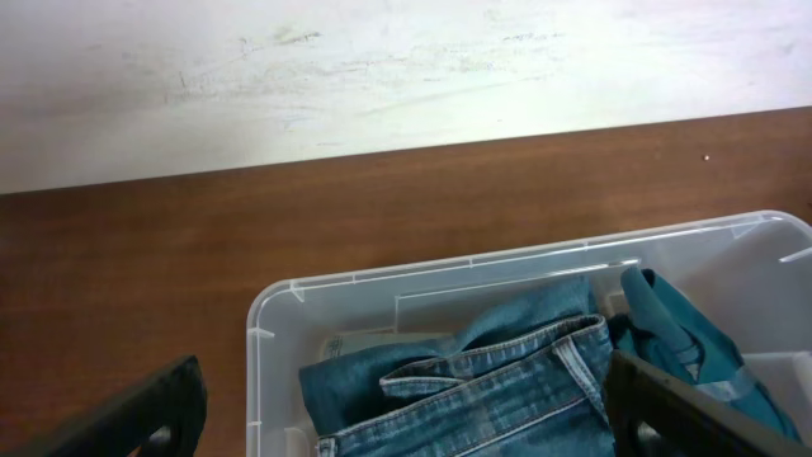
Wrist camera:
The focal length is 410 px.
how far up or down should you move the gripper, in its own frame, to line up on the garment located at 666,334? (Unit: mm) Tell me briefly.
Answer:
It's 103 mm down.
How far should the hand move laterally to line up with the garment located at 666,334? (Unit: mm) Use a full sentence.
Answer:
Laterally, the garment located at 666,334 lies away from the gripper tips by 167 mm right.
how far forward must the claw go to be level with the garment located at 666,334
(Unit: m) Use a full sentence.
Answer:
Depth-wise, along the approach, the garment located at 666,334 lies in front of the fingers by 0.135 m.
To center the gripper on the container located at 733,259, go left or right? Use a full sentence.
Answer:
Relative to my fingers, the container located at 733,259 is on my right.
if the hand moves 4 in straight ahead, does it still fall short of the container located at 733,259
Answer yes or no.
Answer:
Yes
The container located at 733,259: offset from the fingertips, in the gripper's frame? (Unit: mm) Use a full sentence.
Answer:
Move the gripper 257 mm right, 89 mm down and 206 mm forward.
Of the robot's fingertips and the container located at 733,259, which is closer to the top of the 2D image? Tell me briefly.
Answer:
The container located at 733,259 is closer to the top edge than the robot's fingertips.
